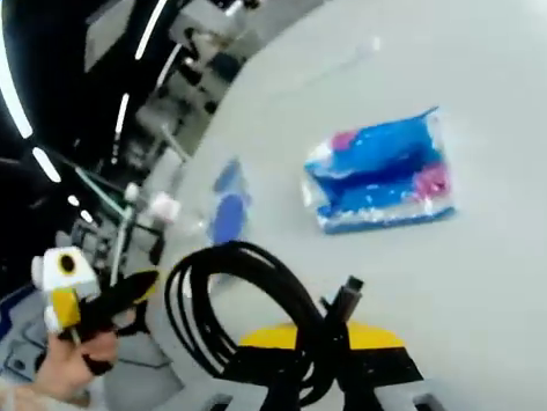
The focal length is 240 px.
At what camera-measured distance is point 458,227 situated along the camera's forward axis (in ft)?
0.434

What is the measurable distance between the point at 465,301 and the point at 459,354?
1.40 inches

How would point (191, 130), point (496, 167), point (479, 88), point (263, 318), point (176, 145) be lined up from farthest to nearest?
point (191, 130), point (176, 145), point (263, 318), point (479, 88), point (496, 167)

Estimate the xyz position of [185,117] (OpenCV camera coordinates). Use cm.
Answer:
(-188.4, -180.3, 466.3)

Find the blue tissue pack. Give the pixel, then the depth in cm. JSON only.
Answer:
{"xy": [383, 171], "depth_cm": 18.4}

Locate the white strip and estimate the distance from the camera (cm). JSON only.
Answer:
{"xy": [338, 60], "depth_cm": 36.8}

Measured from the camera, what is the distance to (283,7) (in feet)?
2.718

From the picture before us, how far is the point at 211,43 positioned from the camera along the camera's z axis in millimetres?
2917

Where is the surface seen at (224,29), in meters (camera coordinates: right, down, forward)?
(-0.917, -2.799, 3.161)

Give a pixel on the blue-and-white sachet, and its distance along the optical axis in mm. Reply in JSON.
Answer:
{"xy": [229, 211], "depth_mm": 398}

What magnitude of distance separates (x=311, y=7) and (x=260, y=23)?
26.2 cm

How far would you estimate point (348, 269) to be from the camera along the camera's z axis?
192mm

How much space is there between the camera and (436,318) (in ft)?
0.392

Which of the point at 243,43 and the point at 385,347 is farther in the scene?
the point at 243,43

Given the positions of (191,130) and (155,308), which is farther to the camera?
(191,130)

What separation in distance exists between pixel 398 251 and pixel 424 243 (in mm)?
22

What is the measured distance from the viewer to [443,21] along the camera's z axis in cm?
20.9

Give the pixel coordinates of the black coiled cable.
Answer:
(236, 309)

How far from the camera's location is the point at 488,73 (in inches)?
5.54

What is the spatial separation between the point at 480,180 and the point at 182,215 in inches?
19.12

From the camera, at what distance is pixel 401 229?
16.8 centimetres
